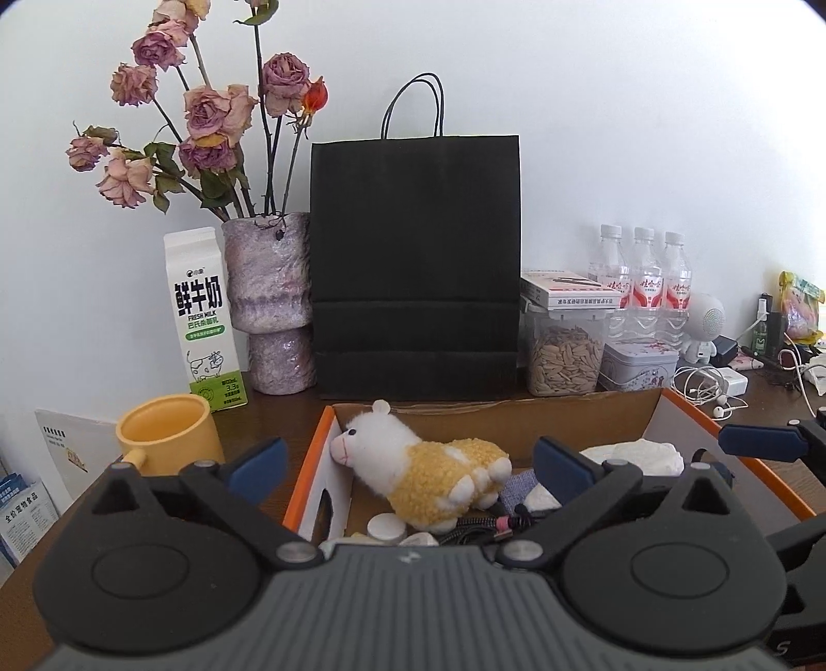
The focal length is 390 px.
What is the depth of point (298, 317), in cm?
47.1
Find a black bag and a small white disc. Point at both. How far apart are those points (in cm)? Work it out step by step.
Black bag: at (415, 269), depth ≈ 44.8 cm
Small white disc: at (386, 526), depth ≈ 26.0 cm
Offset across the image ≈ 22.3 cm
Depth offset = 44.8 - 26.0 = 18.8 cm
Straight-line distance = sqrt(offset across the image^2 + depth offset^2) = sqrt(22.3^2 + 18.8^2) = 29.2 cm
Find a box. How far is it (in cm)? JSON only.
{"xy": [686, 412], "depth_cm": 28.3}
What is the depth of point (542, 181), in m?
0.50
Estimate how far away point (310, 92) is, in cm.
28.9
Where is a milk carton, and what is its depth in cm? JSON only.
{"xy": [204, 321], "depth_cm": 41.9}
